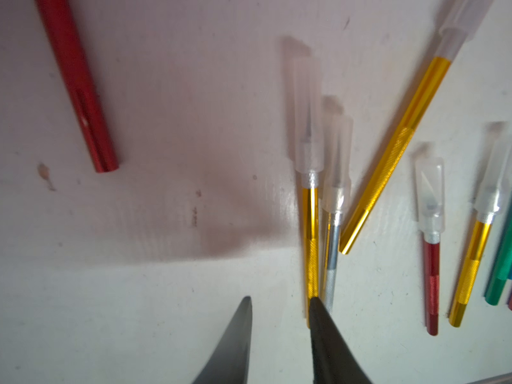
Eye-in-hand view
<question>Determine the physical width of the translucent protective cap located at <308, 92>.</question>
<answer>1.1 cm.</answer>
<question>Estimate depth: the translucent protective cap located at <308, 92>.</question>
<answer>8.7 cm.</answer>
